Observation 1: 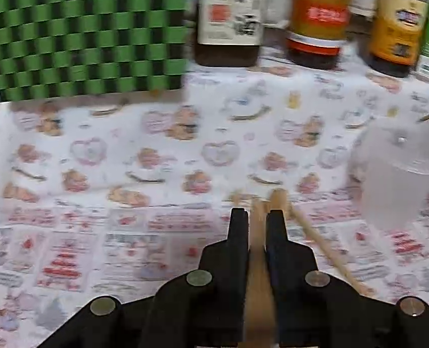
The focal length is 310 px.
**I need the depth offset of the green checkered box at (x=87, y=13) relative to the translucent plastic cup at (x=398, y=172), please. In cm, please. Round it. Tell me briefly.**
Depth difference is -6 centimetres.

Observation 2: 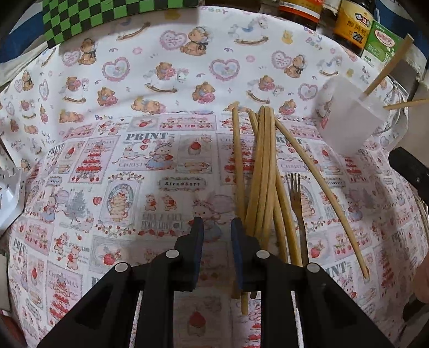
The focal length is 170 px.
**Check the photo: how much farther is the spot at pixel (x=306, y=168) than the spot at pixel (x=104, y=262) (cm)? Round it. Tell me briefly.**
The spot at pixel (x=306, y=168) is farther by 8 centimetres.

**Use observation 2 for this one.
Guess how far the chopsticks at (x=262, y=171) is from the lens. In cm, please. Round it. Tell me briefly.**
15 centimetres or so.

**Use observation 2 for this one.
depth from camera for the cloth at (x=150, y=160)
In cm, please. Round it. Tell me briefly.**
Looks like 17 centimetres.

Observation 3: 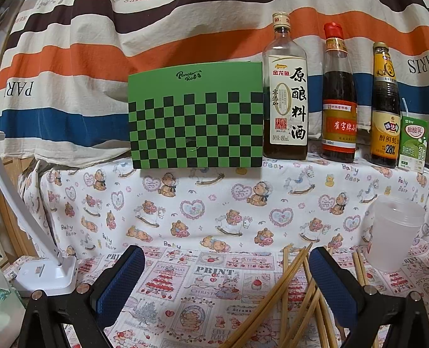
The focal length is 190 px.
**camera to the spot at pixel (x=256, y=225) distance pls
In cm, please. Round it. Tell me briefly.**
Depth: 28 centimetres.

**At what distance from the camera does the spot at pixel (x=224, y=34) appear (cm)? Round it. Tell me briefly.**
29 centimetres.

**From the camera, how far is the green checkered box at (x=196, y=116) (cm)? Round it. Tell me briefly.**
Estimated at 23 centimetres.

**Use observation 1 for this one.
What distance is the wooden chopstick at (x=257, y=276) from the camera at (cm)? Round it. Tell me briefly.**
10 centimetres from the camera.

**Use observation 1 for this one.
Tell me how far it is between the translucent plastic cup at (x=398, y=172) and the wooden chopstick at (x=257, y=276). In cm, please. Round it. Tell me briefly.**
23 centimetres or so.

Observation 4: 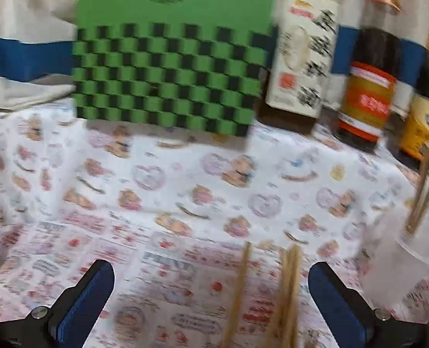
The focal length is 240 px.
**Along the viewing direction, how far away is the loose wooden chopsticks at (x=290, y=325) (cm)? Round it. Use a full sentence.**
The camera is 19 centimetres from the loose wooden chopsticks at (x=290, y=325).

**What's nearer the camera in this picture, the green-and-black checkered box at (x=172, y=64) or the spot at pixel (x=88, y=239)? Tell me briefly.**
The green-and-black checkered box at (x=172, y=64), I think.

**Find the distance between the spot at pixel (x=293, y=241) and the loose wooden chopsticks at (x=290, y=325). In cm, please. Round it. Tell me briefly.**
I get 11 centimetres.

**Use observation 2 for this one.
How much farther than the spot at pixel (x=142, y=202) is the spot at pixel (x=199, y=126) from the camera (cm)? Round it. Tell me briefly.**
The spot at pixel (x=199, y=126) sits 7 centimetres further back.

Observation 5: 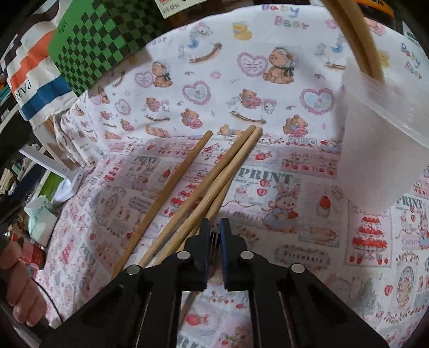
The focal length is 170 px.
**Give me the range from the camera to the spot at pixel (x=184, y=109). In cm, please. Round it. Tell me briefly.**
19 centimetres from the camera.

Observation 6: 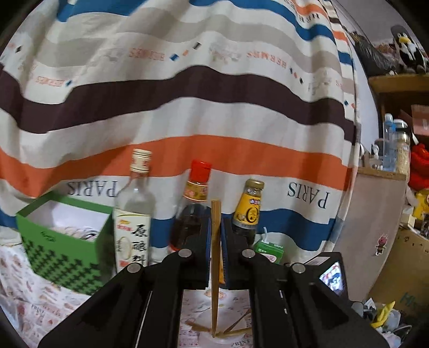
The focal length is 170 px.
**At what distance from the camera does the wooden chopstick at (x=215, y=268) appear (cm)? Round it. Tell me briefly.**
It's roughly 12 centimetres from the lens.

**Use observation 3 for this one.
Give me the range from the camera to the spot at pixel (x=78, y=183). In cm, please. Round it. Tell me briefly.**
Approximately 30 centimetres.

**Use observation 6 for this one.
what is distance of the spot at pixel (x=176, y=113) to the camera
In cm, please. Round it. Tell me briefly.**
It's about 25 centimetres away.

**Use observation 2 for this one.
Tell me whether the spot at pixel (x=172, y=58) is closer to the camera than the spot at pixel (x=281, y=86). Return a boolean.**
True

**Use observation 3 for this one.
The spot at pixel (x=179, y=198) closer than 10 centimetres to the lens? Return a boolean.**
False

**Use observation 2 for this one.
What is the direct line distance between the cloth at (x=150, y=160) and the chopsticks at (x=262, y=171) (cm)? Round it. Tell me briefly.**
About 11 centimetres.

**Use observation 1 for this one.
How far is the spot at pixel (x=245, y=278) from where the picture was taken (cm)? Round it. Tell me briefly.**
Maybe 9 centimetres.

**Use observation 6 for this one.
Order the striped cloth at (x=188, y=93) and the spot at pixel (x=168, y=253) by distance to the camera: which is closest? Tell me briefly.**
Going with the striped cloth at (x=188, y=93).

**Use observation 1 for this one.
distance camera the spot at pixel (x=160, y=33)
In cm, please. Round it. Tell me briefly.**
Its depth is about 21 centimetres.

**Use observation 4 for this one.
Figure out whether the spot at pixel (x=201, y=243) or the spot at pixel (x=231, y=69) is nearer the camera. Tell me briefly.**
The spot at pixel (x=231, y=69) sits closer.

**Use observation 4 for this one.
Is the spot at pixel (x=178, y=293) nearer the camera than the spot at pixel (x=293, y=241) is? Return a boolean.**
True

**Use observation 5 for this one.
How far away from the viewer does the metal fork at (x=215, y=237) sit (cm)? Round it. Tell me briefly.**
I'd estimate 13 centimetres.

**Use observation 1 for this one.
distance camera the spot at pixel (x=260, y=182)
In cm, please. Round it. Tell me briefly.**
It's 35 centimetres away.

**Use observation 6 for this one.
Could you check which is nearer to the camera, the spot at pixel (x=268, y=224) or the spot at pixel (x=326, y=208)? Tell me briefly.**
the spot at pixel (x=326, y=208)

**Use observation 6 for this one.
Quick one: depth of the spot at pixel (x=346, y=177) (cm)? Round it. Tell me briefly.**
Depth: 33 centimetres.

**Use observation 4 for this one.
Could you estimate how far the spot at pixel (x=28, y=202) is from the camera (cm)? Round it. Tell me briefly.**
Estimated at 29 centimetres.

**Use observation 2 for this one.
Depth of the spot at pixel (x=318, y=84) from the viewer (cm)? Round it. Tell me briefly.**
Looks like 19 centimetres.

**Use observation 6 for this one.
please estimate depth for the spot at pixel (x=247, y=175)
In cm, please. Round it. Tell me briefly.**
Roughly 30 centimetres from the viewpoint.

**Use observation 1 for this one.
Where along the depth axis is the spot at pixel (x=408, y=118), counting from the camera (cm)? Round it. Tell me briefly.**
Estimated at 32 centimetres.

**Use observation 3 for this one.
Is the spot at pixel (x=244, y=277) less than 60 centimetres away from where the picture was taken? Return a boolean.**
True

